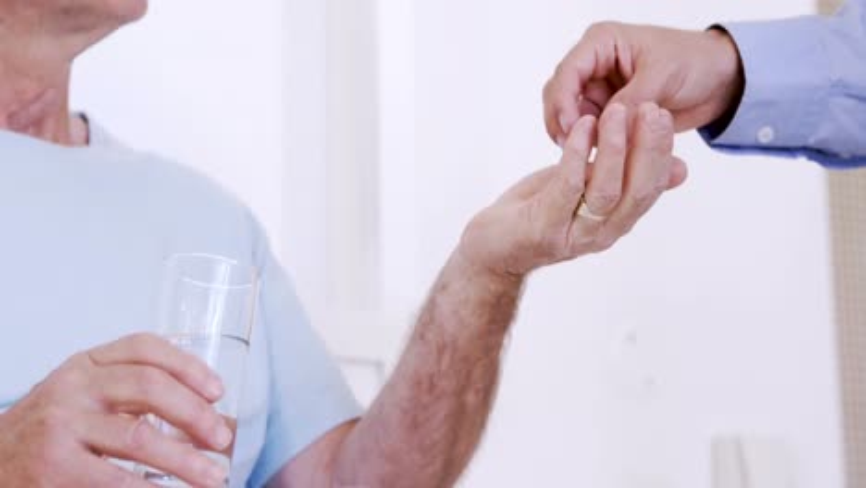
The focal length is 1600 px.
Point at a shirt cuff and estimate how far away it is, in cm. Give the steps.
Position in the image: (776, 85)
Endpoints: (755, 148), (798, 19)
Apparent size = sqrt((798 - 755)**2 + (148 - 19)**2) = 136 px
Physical size ~ 9.8 cm
Distance = focal length * physical size / apparent size = 1600 * 9.8 / 136 = 115.3 cm
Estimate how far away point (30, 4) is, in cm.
123.0
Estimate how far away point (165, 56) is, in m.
1.45
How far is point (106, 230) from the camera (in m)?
1.24
